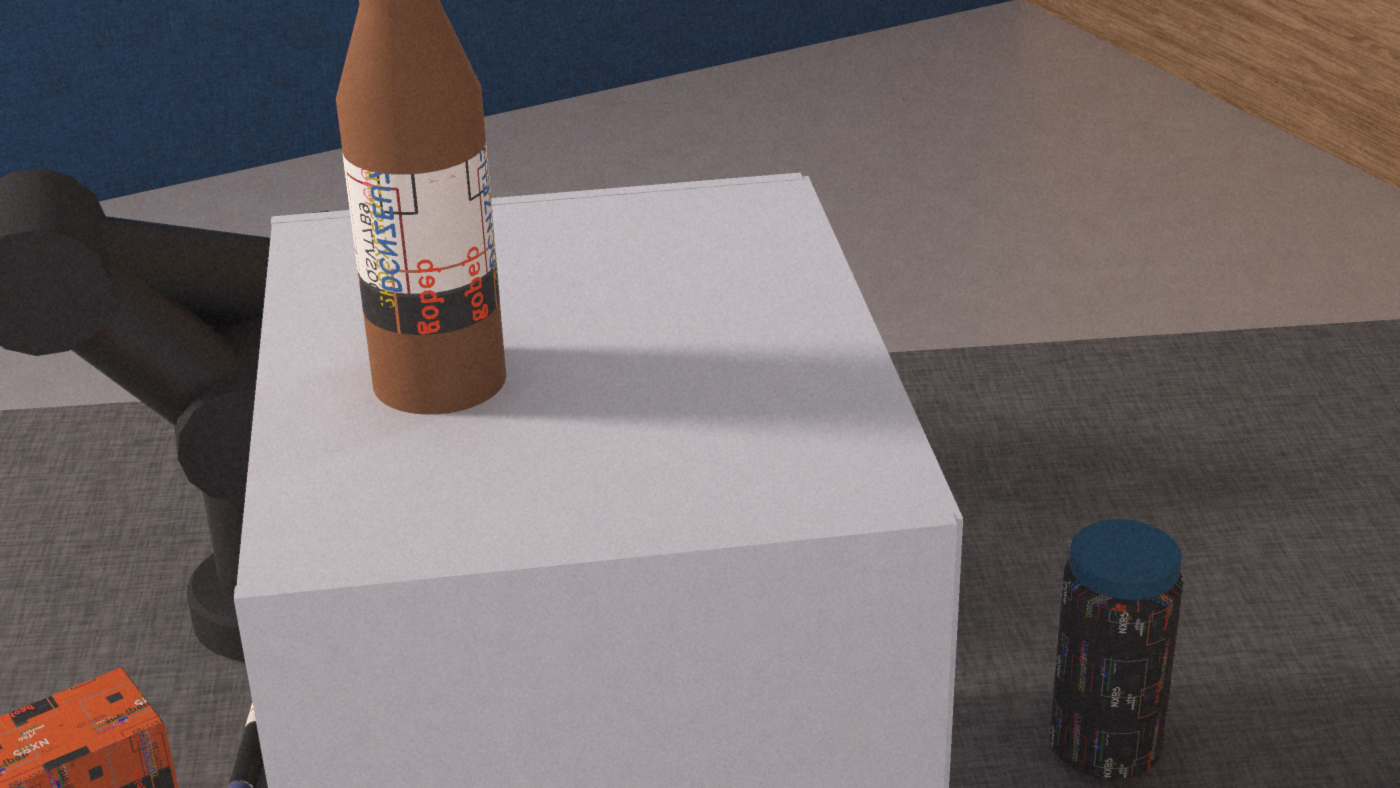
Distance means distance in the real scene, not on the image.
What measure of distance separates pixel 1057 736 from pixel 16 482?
0.806 metres

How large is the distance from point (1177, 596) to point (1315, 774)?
161mm

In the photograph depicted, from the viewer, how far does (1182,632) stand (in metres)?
1.310

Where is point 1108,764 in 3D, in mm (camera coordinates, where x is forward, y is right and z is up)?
(1178, 243, -220)

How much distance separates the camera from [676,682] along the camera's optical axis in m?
0.807

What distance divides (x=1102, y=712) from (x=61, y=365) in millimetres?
2659

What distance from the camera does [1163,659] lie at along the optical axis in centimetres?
114.6

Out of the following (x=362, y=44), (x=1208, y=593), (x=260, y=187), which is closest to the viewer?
(x=362, y=44)

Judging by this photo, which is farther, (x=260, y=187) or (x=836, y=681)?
(x=260, y=187)

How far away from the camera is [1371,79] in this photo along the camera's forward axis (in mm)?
3901

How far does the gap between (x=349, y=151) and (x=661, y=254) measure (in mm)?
219

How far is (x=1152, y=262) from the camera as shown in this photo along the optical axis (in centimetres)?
367.0

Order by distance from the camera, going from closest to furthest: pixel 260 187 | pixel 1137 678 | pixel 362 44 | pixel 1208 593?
pixel 362 44 < pixel 1137 678 < pixel 1208 593 < pixel 260 187

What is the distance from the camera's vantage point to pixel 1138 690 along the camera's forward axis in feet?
3.770

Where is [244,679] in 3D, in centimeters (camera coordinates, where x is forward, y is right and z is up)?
(129.2, -29.7, -18.6)

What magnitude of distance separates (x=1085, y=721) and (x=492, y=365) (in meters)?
0.480

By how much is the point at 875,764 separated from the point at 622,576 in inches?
6.01

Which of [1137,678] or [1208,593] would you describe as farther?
[1208,593]

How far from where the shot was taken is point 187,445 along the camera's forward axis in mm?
1218

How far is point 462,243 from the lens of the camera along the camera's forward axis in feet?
2.733

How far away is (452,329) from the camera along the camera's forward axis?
84.9 centimetres

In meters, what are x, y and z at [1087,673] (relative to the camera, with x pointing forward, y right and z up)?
(1.151, 0.225, -0.162)

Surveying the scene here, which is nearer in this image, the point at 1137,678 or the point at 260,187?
the point at 1137,678
